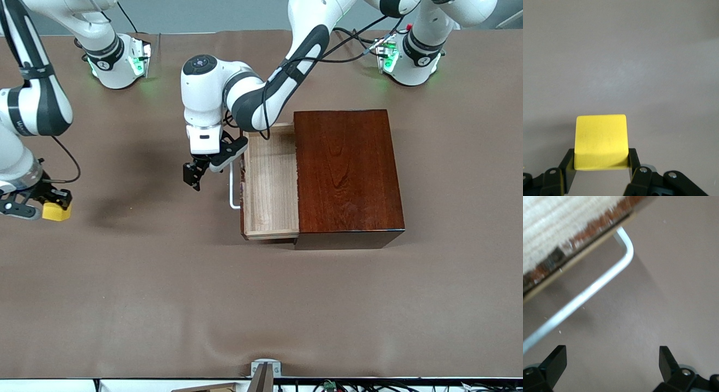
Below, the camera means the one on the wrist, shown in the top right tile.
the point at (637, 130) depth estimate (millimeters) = 312
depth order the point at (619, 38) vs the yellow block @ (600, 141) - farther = point at (619, 38)
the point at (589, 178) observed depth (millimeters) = 298
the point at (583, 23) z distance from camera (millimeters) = 294
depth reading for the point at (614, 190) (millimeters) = 306
